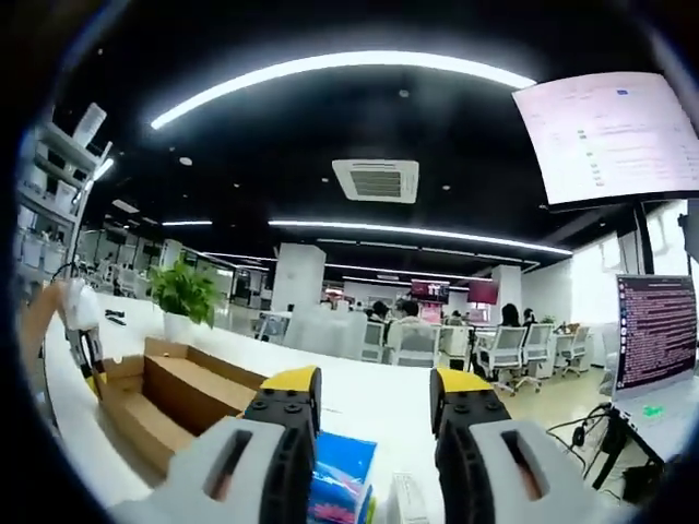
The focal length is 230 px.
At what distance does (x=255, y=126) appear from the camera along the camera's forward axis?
6.285 ft

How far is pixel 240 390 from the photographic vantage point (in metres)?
0.364

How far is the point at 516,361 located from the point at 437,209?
8.221 feet

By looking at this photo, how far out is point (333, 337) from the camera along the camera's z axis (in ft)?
3.983

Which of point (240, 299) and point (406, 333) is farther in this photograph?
point (240, 299)

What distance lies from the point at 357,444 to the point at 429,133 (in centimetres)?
240.1

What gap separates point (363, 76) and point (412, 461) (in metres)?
2.195

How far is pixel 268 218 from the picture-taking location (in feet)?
13.848

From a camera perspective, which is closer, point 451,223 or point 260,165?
point 260,165

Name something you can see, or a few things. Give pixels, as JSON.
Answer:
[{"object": "open box", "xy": [163, 393]}, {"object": "blue tissue pack", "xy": [341, 478]}]

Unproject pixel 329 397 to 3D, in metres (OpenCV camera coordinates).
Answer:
(-0.111, 0.379, 0.575)

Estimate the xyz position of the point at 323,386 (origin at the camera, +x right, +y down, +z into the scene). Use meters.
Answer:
(-0.142, 0.390, 0.657)

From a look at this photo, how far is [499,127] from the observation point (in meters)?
1.647

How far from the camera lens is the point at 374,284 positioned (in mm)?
4889

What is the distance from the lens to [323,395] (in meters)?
0.581

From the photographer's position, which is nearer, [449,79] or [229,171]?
[449,79]

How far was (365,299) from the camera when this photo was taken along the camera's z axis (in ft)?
15.854

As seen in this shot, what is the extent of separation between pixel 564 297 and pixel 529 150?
3.626 metres
